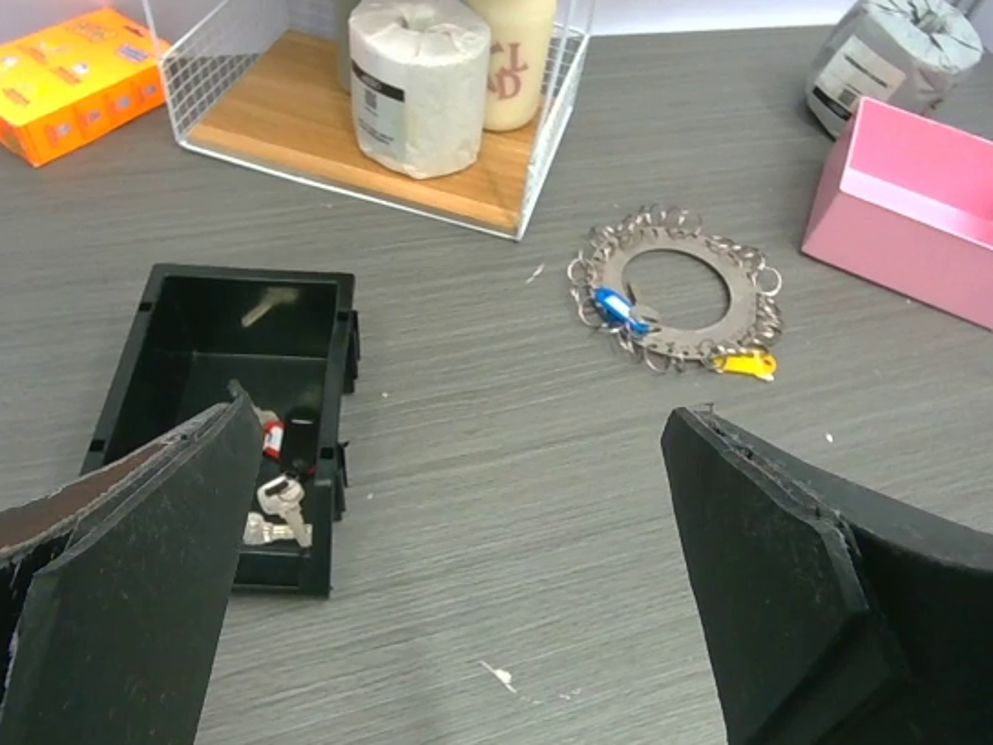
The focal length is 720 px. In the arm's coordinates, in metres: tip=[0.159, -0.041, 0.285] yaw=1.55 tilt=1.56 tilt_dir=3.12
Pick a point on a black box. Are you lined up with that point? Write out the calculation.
Black box: pixel (199, 340)
Where the gripper would land if it went straight down: (421, 709)
Offset right in the image ≈ -0.153 m
Offset up in the image ≈ 0.212 m
Image right, in the arm's axes = (cos(yaw), sin(yaw)) = (cos(1.55), sin(1.55)) = (0.021, 1.000)
Image up, in the arm's axes = (-sin(yaw), cos(yaw)) = (-1.000, 0.021)
Move = offset right · image right + offset up · image up = -0.153 · (0.021, 1.000) + 0.212 · (-1.000, 0.021) = (-0.215, -0.149) m
Goal = tip + move = (0.159, -0.041) + (-0.215, -0.149) = (-0.056, -0.190) m
Distance to move = √((-0.215)² + (-0.149)²) = 0.262 m
Lined up (within 0.02 m)? 0.262 ≥ 0.02, so no
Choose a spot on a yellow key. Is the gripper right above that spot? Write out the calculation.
Yellow key: pixel (760, 367)
Where the gripper would land if it went straight down: (421, 709)
Offset right in the image ≈ 0.235 m
Offset up in the image ≈ 0.226 m
Image right, in the arm's axes = (cos(yaw), sin(yaw)) = (cos(1.55), sin(1.55)) = (0.021, 1.000)
Image up, in the arm's axes = (-sin(yaw), cos(yaw)) = (-1.000, 0.021)
Move = offset right · image right + offset up · image up = 0.235 · (0.021, 1.000) + 0.226 · (-1.000, 0.021) = (-0.221, 0.240) m
Goal = tip + move = (0.159, -0.041) + (-0.221, 0.240) = (-0.062, 0.199) m
Distance to move = √((-0.221)² + 0.240²) = 0.326 m
Lined up (within 0.02 m)? 0.326 ≥ 0.02, so no
